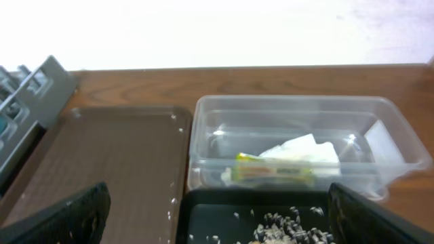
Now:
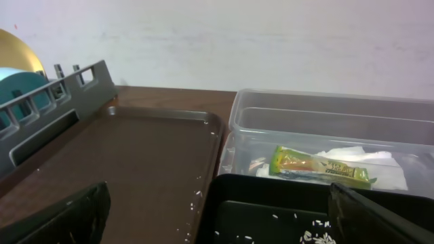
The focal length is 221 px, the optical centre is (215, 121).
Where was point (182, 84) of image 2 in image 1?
[144, 65]
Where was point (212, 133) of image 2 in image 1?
[180, 129]
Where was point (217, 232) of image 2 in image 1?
[191, 236]
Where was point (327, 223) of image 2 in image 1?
[276, 214]
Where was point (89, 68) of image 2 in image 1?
[39, 70]
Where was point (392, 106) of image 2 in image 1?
[338, 103]
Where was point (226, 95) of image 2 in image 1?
[191, 74]
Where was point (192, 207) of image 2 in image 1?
[169, 215]
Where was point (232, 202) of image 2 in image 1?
[202, 205]
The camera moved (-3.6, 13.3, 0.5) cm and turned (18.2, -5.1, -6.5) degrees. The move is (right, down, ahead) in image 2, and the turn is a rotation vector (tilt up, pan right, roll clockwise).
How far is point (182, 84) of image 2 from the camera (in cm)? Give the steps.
In image 1: (144, 65)
Lens distortion: small
With the camera's turn undone = (144, 65) rotated by (-18.2, 5.1, 6.5) degrees = (170, 131)
Disparity in y = 131 − 84 = 47 px
Pixels from centre = 131 − 121 = 10 px
Depth = (focal length × move down − pixels from centre × move ahead) / disparity = (221 × 13.3 − 10 × 0.5) / 47 = (2939.3 − 5) / 47 = 2934.3 / 47 = 62.4 cm
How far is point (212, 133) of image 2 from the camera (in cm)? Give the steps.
In image 1: (180, 129)
Lens distortion: small
With the camera's turn undone = (180, 129) rotated by (-18.2, 5.1, 6.5) degrees = (194, 199)
Disparity in y = 199 − 133 = 66 px
Pixels from centre = 199 − 121 = 78 px
Depth = (focal length × move down − pixels from centre × move ahead) / disparity = (221 × 13.3 − 78 × 0.5) / 66 = (2939.3 − 39) / 66 = 2900.3 / 66 = 43.9 cm
